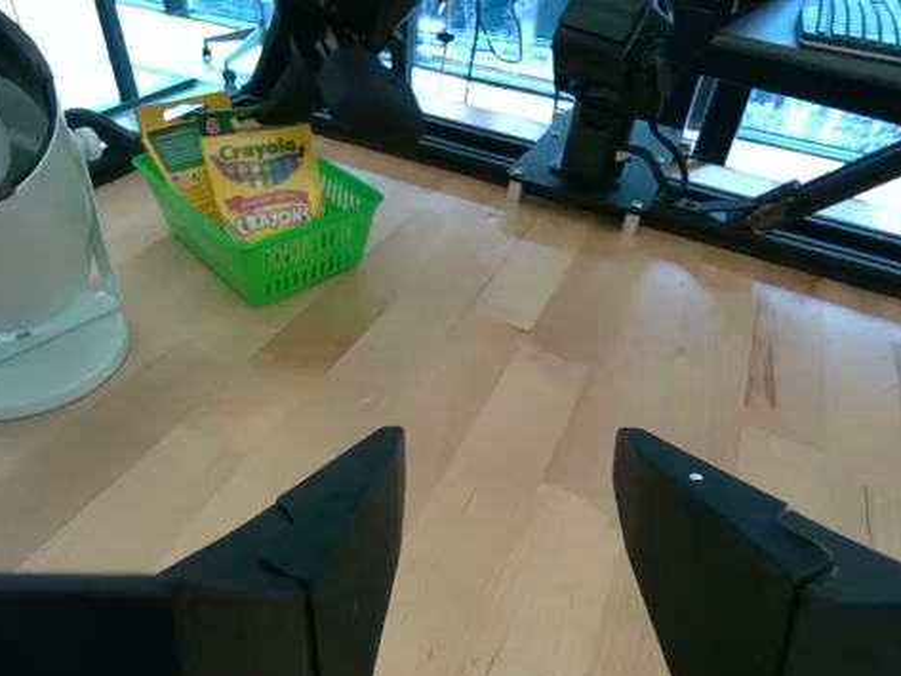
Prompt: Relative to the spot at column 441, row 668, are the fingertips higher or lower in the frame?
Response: higher

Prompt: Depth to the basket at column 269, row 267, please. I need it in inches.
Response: around 15.5 inches

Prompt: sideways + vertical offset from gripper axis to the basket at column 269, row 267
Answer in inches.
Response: left 5.0 inches / down 1.2 inches

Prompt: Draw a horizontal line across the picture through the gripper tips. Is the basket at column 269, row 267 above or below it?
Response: above

